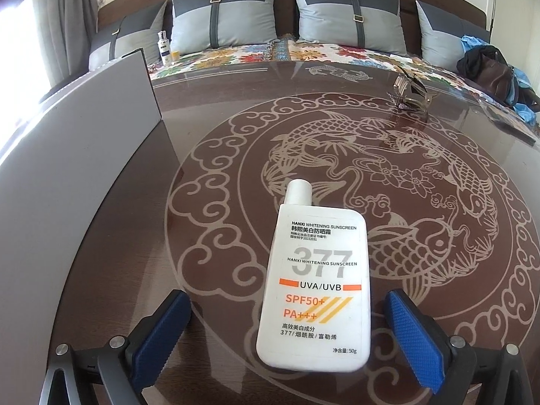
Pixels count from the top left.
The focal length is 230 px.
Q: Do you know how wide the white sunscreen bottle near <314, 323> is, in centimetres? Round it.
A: 5 cm
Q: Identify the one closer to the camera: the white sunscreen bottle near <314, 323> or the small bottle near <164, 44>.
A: the white sunscreen bottle
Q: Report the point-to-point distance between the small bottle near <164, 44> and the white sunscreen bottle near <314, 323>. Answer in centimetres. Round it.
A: 109 cm
